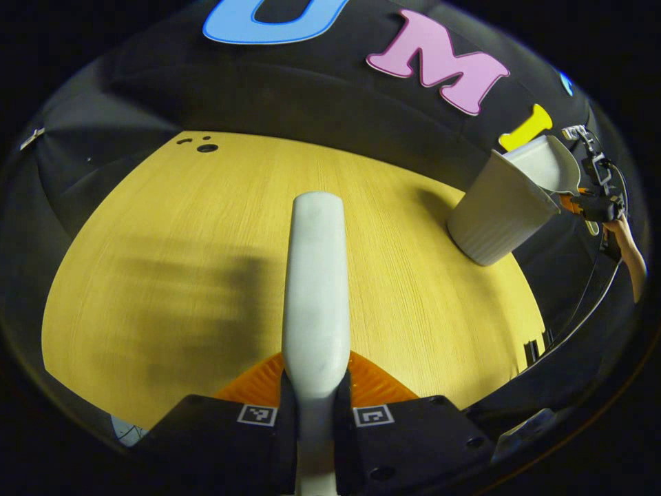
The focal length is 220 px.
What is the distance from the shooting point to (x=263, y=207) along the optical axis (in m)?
0.337

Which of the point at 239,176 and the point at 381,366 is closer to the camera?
the point at 381,366

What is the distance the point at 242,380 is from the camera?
9.2cm

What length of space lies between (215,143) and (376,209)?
40.8 cm

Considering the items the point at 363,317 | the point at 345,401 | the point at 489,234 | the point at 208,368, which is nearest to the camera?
the point at 345,401

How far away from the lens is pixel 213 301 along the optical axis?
21.8 centimetres

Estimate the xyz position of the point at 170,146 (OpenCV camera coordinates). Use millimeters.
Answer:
(-376, -283, 370)

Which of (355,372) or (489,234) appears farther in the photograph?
(489,234)

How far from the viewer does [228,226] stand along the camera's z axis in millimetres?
291

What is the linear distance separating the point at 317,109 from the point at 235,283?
0.460m

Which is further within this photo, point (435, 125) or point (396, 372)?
point (435, 125)

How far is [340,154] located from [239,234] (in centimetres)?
38.7

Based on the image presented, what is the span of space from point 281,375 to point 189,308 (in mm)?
166

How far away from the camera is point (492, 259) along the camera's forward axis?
397 mm

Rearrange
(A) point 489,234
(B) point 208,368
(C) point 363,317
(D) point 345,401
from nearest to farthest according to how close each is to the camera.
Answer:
(D) point 345,401
(B) point 208,368
(C) point 363,317
(A) point 489,234

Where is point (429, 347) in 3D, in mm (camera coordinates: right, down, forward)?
(144, 157, 260)

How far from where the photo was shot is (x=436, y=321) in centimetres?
29.3

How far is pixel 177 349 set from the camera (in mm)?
166

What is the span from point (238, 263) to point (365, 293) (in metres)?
0.174

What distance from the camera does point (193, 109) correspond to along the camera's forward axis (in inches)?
14.03

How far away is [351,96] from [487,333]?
621 mm

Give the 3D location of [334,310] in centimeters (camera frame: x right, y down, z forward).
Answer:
(0.3, 3.8, 11.5)

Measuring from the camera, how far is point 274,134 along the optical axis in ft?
1.589
